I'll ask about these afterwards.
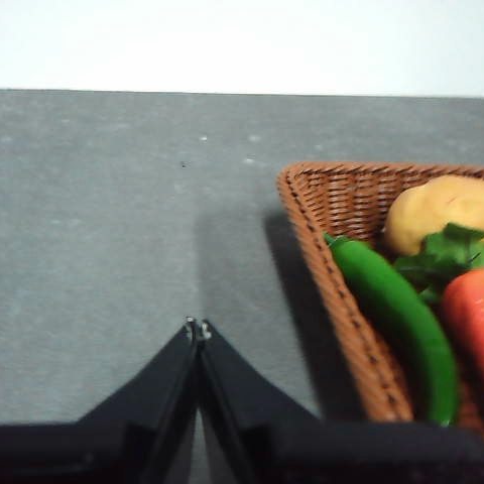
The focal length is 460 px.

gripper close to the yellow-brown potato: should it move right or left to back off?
left

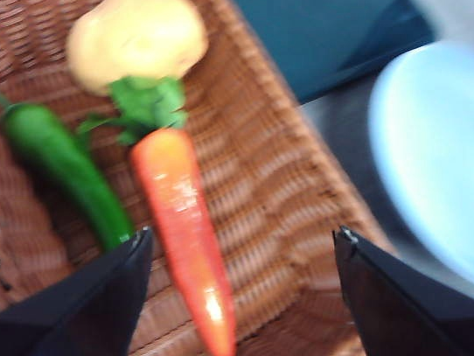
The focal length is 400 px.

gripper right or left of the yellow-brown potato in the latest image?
right

